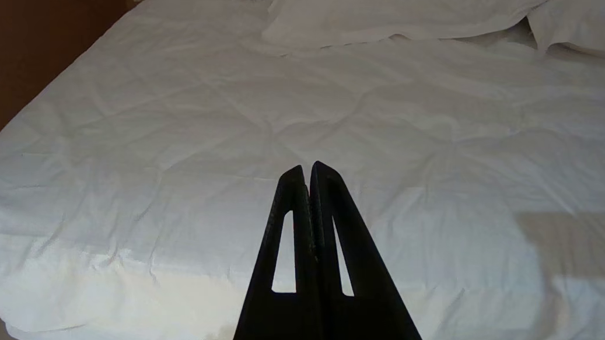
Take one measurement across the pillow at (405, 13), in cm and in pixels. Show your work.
Actual size ≈ 59.5 cm
Edges: (270, 13), (526, 13)
Size in the image = 526 − 270 = 256 px
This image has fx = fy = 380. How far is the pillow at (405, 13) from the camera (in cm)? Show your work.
Depth = focal length × actual size ÷ size in the image = 380 × 59.5 ÷ 256 = 88.3 cm
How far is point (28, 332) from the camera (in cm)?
64.6
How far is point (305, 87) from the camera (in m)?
0.77
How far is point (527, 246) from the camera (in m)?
0.48
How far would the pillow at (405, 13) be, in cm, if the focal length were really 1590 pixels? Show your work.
Depth = focal length × actual size ÷ size in the image = 1590 × 59.5 ÷ 256 = 369.6 cm
